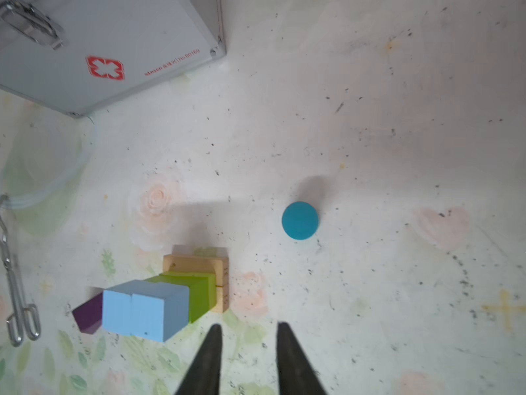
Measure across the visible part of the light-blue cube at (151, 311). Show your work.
True span ≈ 4.1 cm
Edges: (132, 310), (188, 314)
Span in the image = √((188 - 132)² + (314 - 310)²) = 56 px
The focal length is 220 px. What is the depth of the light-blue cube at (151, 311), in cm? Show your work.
Distance = focal length × true span / span in the image = 220 × 4.1 / 56 = 16.1 cm
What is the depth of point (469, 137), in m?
0.169
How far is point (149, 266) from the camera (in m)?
0.273
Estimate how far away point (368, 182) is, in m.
0.192
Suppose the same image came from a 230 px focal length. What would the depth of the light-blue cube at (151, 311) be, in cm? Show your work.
Distance = focal length × true span / span in the image = 230 × 4.1 / 56 = 16.8 cm
